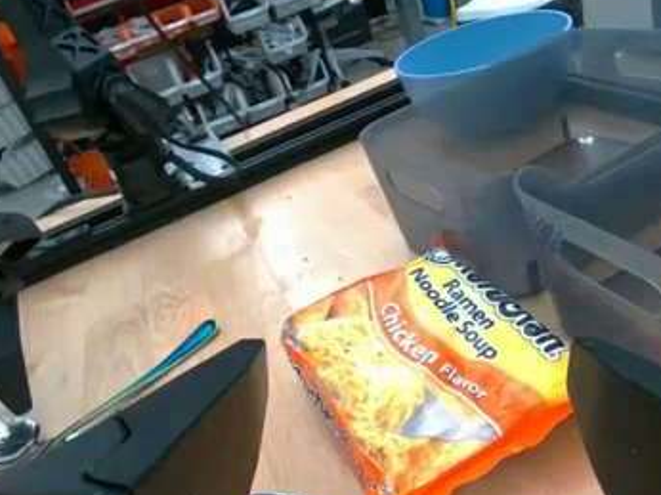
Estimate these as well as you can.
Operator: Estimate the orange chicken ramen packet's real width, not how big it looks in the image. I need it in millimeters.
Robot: 101 mm.
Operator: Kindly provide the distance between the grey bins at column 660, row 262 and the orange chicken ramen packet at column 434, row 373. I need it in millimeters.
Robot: 102 mm.
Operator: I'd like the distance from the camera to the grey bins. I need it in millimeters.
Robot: 202 mm.
